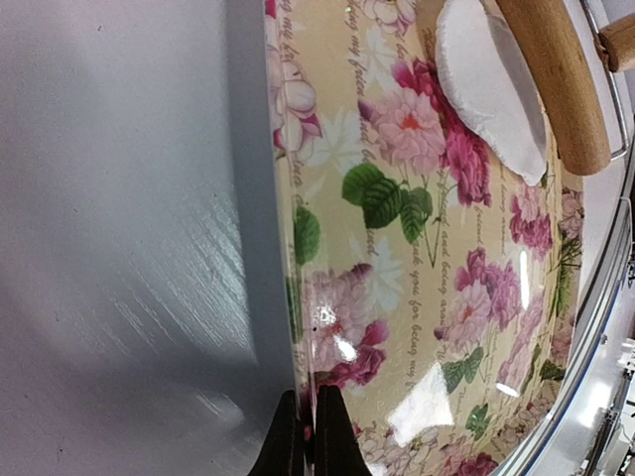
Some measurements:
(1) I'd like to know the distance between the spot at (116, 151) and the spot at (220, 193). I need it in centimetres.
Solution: around 2.9 cm
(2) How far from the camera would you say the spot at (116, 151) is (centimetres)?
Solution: around 7.1 cm
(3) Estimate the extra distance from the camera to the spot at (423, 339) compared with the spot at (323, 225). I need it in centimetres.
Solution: around 2.3 cm
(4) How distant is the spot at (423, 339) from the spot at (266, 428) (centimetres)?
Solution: around 6.5 cm
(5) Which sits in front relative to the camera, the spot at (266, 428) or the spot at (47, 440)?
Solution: the spot at (47, 440)
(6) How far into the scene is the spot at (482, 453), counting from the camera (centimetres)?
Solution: around 16.0 cm
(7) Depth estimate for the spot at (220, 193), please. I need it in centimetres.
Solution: around 8.4 cm
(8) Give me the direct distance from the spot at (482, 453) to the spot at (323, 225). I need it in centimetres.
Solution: around 18.6 cm
